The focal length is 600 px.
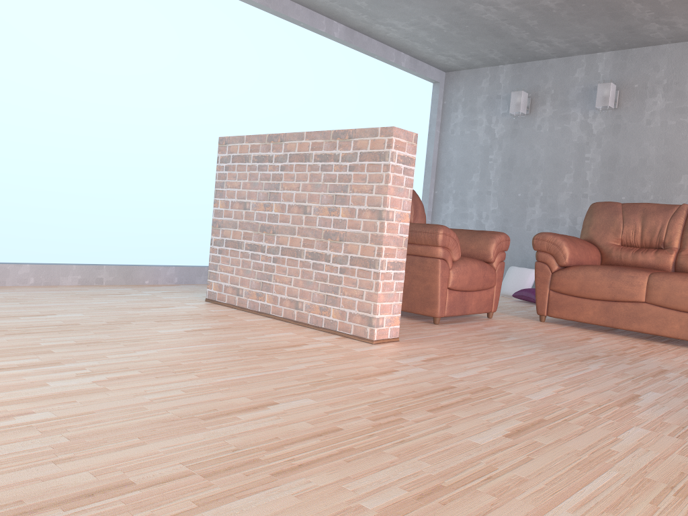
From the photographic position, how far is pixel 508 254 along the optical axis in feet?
20.9

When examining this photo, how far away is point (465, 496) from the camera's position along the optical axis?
4.20 ft

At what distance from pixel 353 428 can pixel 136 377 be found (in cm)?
78

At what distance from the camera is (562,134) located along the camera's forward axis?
6.02 metres

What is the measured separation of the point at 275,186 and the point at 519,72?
158 inches

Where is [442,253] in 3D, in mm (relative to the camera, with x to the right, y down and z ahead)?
(603, -27, 3651)

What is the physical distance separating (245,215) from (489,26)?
125 inches

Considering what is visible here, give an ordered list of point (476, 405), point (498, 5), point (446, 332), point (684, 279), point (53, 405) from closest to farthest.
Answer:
point (53, 405) < point (476, 405) < point (446, 332) < point (684, 279) < point (498, 5)

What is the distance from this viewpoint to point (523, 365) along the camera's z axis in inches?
108

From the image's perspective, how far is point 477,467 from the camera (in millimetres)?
1453

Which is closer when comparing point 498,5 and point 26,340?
point 26,340

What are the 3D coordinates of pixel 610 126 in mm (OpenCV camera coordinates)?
(2553, -1259, 5709)

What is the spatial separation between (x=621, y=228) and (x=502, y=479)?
3.77 meters

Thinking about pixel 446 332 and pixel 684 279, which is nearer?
pixel 446 332

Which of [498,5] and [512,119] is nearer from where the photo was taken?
[498,5]

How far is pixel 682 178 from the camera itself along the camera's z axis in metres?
5.28

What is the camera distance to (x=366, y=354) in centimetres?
265

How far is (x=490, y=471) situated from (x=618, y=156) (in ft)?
16.4

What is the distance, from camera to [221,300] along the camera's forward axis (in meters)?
3.74

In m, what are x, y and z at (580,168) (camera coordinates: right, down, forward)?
(2.34, -0.89, 5.89)

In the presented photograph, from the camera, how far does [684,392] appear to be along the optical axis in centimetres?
248

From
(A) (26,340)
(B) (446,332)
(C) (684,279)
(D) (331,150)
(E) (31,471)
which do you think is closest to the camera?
(E) (31,471)

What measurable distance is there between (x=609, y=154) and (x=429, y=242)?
9.88 feet
